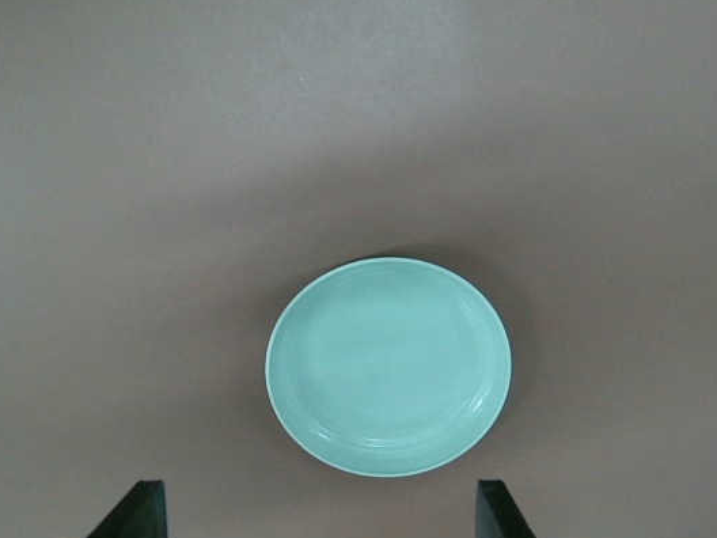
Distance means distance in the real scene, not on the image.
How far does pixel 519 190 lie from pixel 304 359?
0.712ft

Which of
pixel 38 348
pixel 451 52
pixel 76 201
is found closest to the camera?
pixel 451 52

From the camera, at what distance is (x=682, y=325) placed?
437mm

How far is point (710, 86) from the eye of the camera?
384mm

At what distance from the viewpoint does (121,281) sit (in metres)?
0.423

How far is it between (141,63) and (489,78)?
9.75 inches

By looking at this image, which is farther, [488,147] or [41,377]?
[41,377]

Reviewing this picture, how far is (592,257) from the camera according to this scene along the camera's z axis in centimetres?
42.0

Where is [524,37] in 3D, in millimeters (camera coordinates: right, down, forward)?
(117, -162, 374)

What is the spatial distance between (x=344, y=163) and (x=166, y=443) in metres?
0.295

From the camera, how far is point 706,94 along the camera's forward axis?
15.17 inches

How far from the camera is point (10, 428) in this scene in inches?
18.15

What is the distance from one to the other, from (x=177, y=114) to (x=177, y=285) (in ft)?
0.434

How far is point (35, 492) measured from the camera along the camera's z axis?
480mm

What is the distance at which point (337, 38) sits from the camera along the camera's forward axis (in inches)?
14.72

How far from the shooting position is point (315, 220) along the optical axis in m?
0.411

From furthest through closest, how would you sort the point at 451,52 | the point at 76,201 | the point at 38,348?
1. the point at 38,348
2. the point at 76,201
3. the point at 451,52

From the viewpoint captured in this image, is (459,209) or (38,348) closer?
(459,209)

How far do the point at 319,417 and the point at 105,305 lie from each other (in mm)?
202

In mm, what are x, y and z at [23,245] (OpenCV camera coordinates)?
(-265, -19, 414)

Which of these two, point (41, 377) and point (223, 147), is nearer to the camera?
point (223, 147)

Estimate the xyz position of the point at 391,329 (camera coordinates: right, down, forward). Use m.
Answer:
(0.027, 0.050, 0.431)

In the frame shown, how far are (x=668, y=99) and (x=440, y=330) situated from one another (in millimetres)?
239
